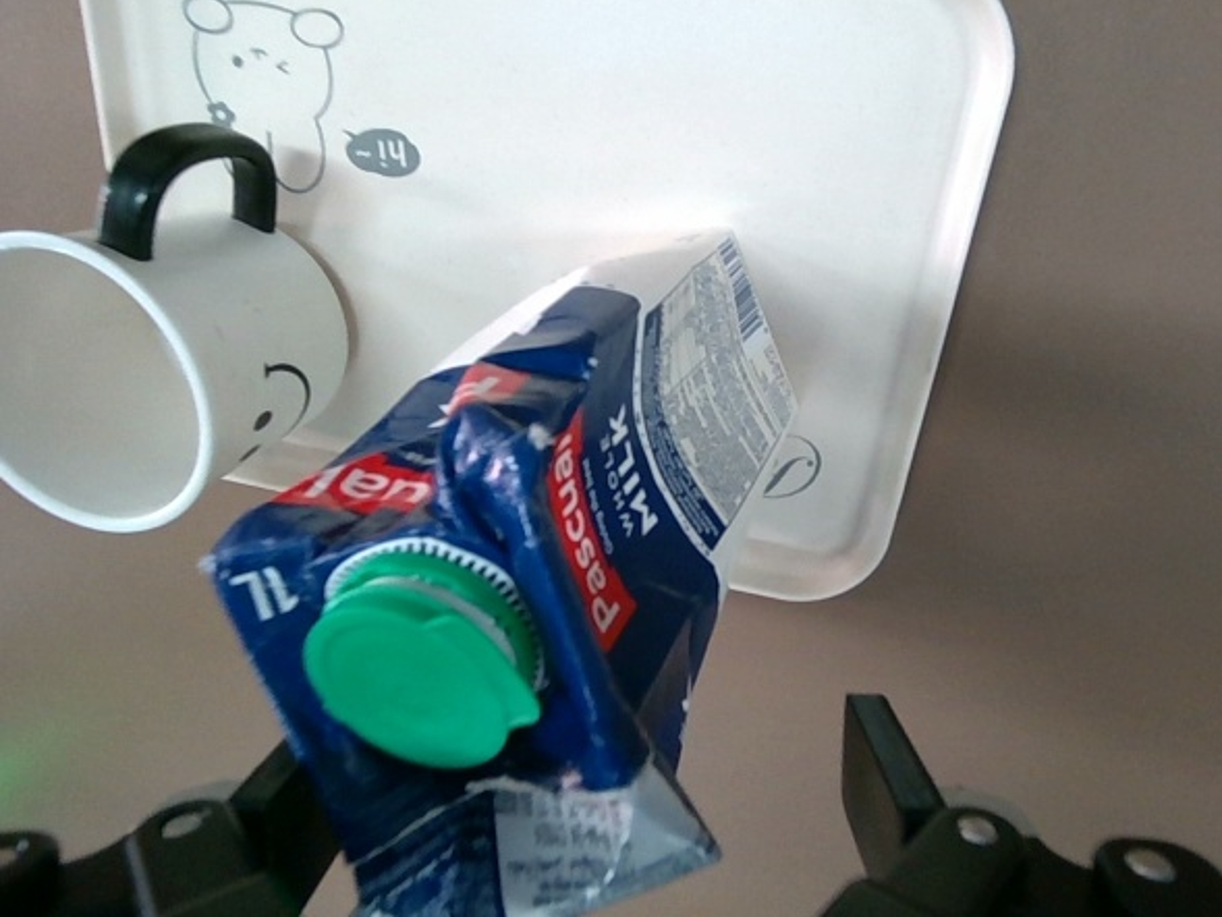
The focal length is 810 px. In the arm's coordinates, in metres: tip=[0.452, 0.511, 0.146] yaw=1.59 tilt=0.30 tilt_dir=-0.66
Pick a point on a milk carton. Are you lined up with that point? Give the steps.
Milk carton: pixel (519, 586)
Spot straight below the gripper: (712, 448)
Gap right in the image: about -0.002 m
Gap up in the image: about 0.054 m (as if seen from straight overhead; perspective puts the point's pixel below the landing spot)
Image right, in the arm's axes = (cos(yaw), sin(yaw)) = (cos(1.59), sin(1.59)) = (-0.019, 1.000)
Image up, in the arm's axes = (-sin(yaw), cos(yaw)) = (-1.000, -0.019)
Move = gap right * image right + gap up * image up = -0.002 * (-0.019, 1.000) + 0.054 * (-1.000, -0.019) = (-0.054, -0.003) m
Goal = tip + move = (0.452, 0.511) + (-0.054, -0.003) = (0.398, 0.508) m
Distance to move = sqrt((-0.054)^2 + (-0.003)^2) = 0.054 m
Lined up (within 0.02 m)? 0.054 >= 0.02, so no
